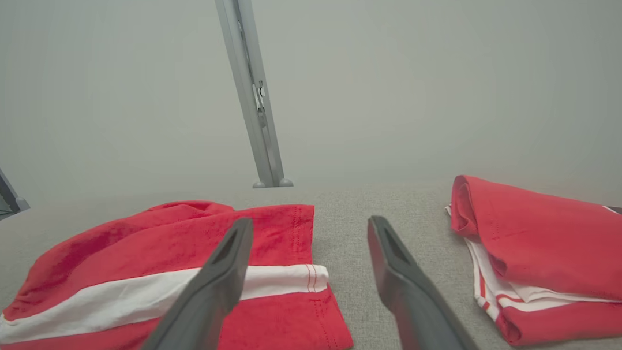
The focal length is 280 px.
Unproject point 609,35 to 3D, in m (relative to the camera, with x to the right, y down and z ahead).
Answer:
(0.559, -0.263, 0.531)

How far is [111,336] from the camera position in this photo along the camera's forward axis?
0.607 ft

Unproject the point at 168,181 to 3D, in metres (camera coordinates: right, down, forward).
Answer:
(-0.427, 0.021, 0.850)

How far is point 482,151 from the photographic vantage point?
0.67m

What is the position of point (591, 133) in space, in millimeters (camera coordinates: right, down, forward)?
(597, -90, 602)

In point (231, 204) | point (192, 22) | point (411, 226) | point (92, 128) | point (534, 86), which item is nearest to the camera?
point (411, 226)

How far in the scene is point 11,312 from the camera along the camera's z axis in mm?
214

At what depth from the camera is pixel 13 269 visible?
0.32 m

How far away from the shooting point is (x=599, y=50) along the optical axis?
1.785 ft

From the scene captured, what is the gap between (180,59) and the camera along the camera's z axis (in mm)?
693

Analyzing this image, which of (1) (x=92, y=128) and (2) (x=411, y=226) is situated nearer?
(2) (x=411, y=226)

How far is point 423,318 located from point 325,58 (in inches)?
25.67

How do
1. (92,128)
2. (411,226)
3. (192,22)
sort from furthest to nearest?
(92,128) > (192,22) > (411,226)

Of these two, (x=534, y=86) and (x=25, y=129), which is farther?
(x=25, y=129)

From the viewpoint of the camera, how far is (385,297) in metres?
0.08

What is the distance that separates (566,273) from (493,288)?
0.163 ft

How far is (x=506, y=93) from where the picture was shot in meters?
0.61

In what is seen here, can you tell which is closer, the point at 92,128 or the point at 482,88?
the point at 482,88

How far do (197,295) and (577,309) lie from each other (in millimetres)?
247

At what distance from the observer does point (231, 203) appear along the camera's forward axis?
16.35 inches

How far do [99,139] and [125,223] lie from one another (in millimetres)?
762

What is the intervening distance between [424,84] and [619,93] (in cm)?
38.2

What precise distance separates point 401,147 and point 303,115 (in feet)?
0.82
